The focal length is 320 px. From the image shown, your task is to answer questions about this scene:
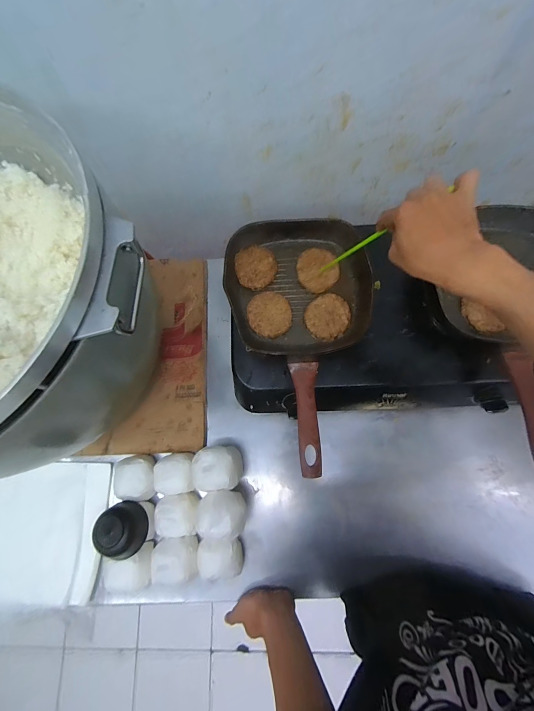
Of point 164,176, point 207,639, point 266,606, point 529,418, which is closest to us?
point 529,418

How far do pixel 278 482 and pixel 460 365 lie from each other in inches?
15.79

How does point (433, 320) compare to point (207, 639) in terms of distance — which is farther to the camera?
point (207, 639)

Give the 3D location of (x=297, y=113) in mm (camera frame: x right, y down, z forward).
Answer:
(60, -481, 641)

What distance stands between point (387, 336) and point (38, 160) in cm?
60.0

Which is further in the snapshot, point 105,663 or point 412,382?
point 105,663

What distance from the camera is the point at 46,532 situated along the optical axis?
0.64 metres

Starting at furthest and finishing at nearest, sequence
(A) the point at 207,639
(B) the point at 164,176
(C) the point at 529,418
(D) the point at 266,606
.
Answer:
1. (A) the point at 207,639
2. (B) the point at 164,176
3. (D) the point at 266,606
4. (C) the point at 529,418

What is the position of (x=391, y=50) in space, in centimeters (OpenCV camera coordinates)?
(21.0, -51.3, 54.1)

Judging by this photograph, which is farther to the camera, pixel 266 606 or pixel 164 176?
pixel 164 176

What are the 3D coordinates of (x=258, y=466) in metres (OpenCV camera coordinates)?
(-0.017, 0.223, 0.650)

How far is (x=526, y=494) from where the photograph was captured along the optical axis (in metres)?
0.60

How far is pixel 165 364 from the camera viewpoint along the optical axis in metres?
0.69

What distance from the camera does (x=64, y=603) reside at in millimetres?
598

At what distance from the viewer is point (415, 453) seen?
2.092ft

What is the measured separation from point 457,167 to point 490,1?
0.934ft

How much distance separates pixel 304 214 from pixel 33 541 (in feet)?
3.22

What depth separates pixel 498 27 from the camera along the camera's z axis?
50.1cm

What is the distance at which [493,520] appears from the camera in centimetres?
58.4

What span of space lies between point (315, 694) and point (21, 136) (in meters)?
0.85

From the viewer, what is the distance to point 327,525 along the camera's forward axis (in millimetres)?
616

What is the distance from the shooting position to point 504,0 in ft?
1.55

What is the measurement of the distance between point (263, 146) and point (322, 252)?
0.33m
